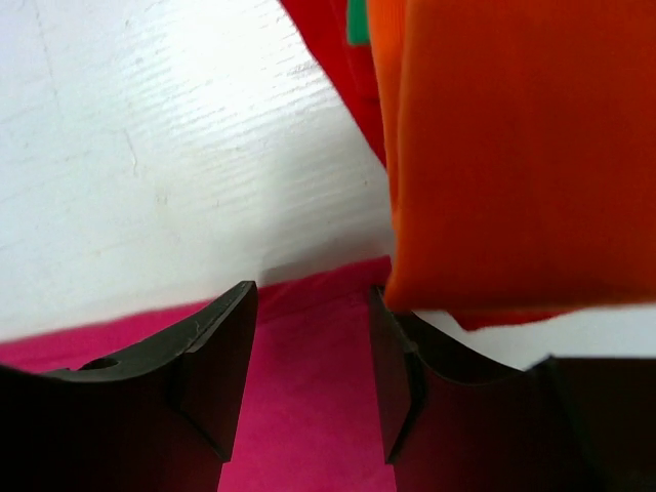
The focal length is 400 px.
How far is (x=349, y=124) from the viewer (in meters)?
0.141

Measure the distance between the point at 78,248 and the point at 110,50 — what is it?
7.9 centimetres

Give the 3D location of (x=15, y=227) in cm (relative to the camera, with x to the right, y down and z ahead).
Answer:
(-13.1, -1.0, 16.6)

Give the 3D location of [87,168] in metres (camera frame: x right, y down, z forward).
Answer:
(-0.094, -0.033, 0.155)

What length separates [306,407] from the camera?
0.182 meters

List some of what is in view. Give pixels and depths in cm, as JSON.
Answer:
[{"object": "magenta cloth", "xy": [309, 410], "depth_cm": 18.3}]

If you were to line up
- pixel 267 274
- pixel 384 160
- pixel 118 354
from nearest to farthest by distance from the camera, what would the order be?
1. pixel 118 354
2. pixel 384 160
3. pixel 267 274

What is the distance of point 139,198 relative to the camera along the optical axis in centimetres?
15.7

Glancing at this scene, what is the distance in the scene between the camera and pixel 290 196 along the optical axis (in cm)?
15.2

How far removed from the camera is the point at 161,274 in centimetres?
16.7

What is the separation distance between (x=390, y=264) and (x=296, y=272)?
3.7cm

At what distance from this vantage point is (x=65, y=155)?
0.506 feet

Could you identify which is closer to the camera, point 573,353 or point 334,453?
point 573,353

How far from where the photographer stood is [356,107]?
13.5 cm

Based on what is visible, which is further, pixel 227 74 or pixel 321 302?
pixel 321 302

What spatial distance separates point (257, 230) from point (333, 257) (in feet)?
0.104

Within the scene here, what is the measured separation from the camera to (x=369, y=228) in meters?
0.153

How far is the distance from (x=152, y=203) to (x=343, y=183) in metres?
0.076
